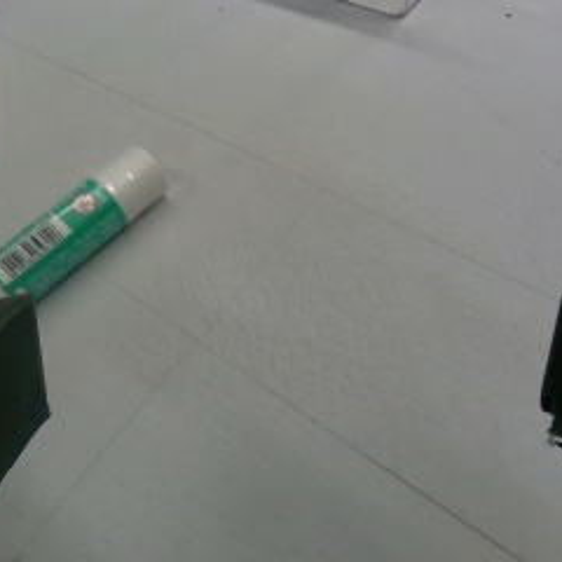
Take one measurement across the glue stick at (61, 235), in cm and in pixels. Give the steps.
True size ~ 2.5 cm
Edge pixels: (44, 214), (84, 263)
Apparent size = sqrt((84 - 44)**2 + (263 - 214)**2) = 63 px
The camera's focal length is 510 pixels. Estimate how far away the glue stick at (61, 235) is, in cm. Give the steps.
Distance from the camera = focal length * true size / apparent size = 510 * 2.5 / 63 = 20.2 cm
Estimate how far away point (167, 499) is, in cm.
17.3
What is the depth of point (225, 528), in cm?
16.8
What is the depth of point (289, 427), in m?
0.183
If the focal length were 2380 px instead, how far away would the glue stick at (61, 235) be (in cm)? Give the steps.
Distance from the camera = focal length * true size / apparent size = 2380 * 2.5 / 63 = 94.4 cm
